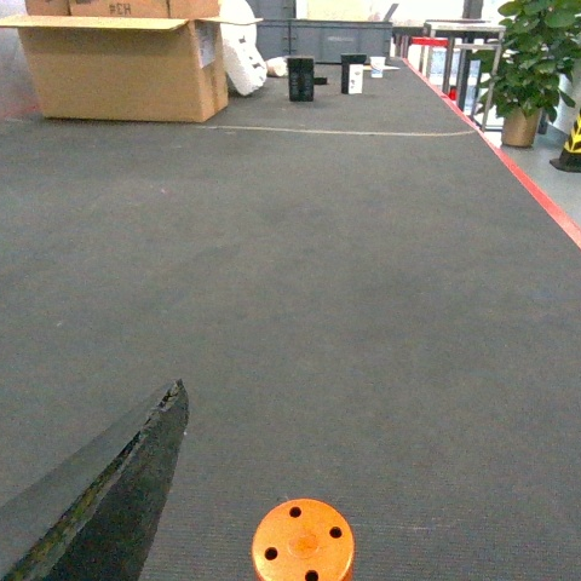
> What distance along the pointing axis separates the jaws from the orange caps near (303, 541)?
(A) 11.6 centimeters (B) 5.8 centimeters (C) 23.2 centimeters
(B) 5.8 centimeters
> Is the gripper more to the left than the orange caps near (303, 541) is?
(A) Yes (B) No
(B) No
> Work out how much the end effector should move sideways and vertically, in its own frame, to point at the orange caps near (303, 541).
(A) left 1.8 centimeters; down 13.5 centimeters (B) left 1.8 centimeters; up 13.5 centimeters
(A) left 1.8 centimeters; down 13.5 centimeters
